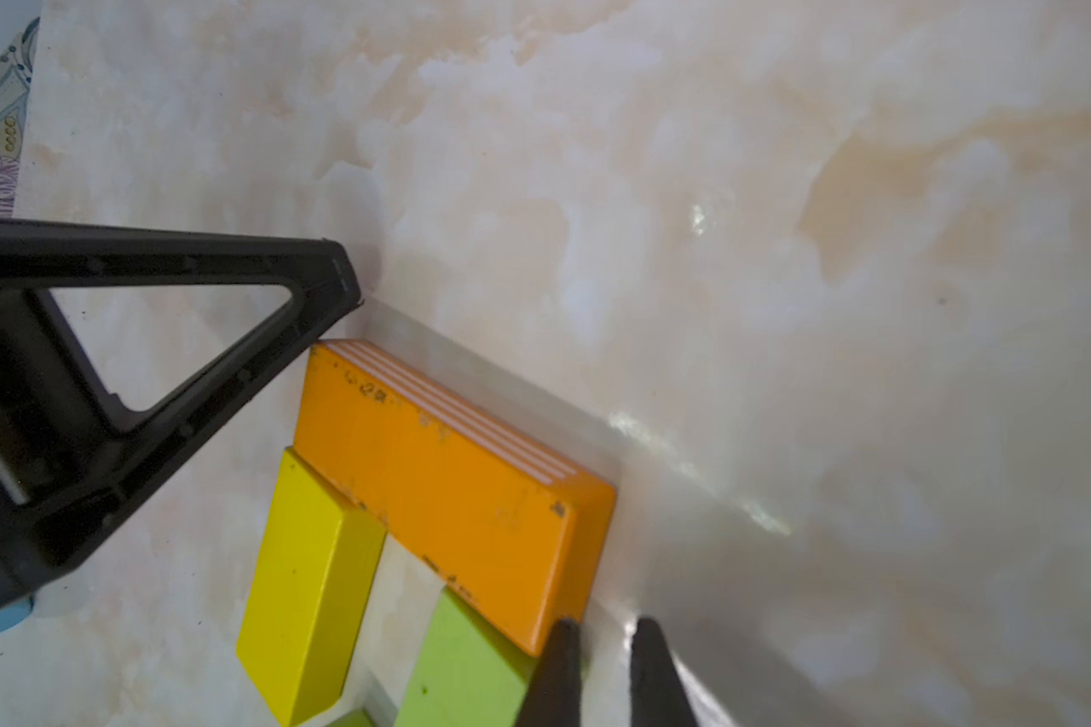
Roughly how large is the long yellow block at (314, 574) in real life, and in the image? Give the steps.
Real span ≈ 6.1 cm
Endpoints: (278, 721), (335, 491)
Span in the image = √((335 - 278)² + (721 - 491)²) = 237 px
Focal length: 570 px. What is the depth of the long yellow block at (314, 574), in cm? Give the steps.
Distance = focal length × real span / span in the image = 570 × 6.1 / 237 = 14.7 cm
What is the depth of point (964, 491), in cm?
8.0
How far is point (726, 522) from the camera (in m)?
0.098
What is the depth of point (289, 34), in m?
0.181
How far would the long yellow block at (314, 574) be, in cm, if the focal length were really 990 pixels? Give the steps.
Distance = focal length × real span / span in the image = 990 × 6.1 / 237 = 25.5 cm
